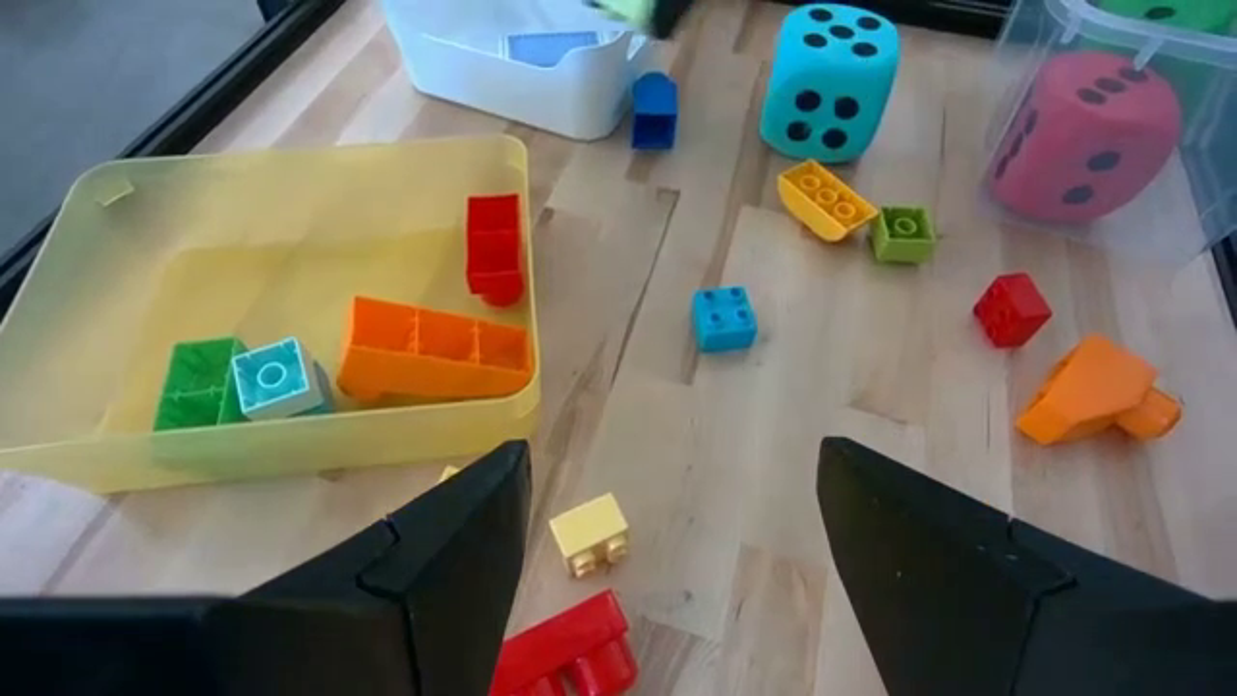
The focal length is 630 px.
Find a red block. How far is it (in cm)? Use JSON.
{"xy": [1011, 308], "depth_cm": 36.2}
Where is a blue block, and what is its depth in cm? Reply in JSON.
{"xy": [723, 316], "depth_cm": 36.5}
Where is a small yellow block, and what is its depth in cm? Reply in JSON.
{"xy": [590, 528], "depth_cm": 28.3}
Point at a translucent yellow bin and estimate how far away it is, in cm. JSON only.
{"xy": [229, 244], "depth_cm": 41.3}
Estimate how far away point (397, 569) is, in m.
0.062
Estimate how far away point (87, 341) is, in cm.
34.6
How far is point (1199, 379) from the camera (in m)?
0.371
